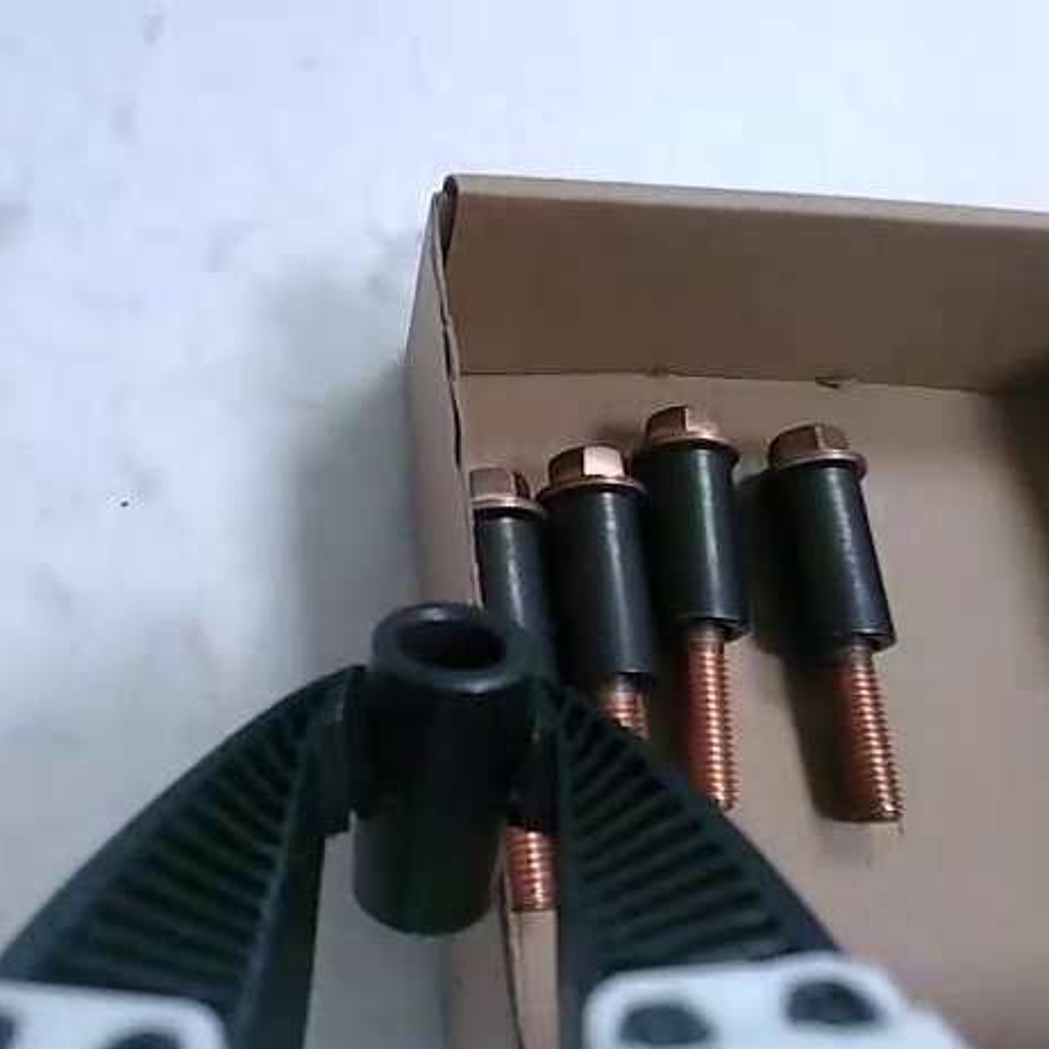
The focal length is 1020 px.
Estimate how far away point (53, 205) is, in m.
0.22
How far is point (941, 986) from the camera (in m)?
0.18
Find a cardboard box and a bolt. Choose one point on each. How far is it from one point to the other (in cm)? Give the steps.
Cardboard box: at (1002, 357), depth ≈ 22.7 cm
Bolt: at (816, 471), depth ≈ 20.5 cm
Gap across the image ≈ 5.5 cm
Depth gap = 22.7 - 20.5 = 2.2 cm
Straight-line distance = √(gap across the image² + depth gap²) = √(5.5² + 2.2²) = 5.9 cm
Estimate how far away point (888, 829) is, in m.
0.19
